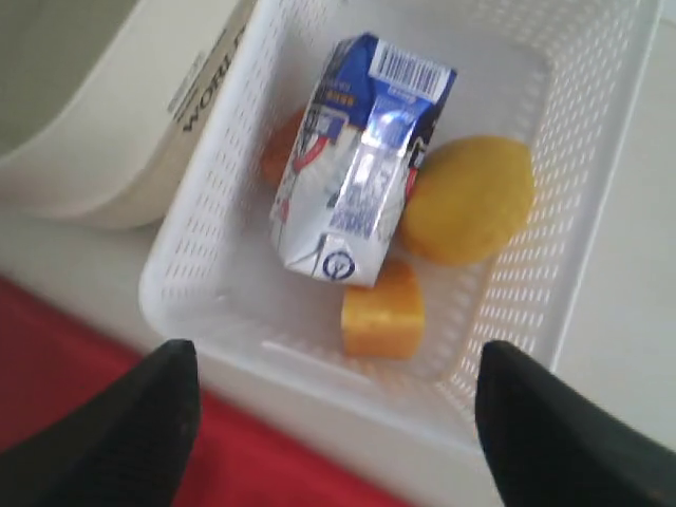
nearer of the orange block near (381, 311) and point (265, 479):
The orange block near (381, 311).
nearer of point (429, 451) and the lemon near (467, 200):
The lemon near (467, 200).
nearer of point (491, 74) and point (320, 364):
Point (320, 364).
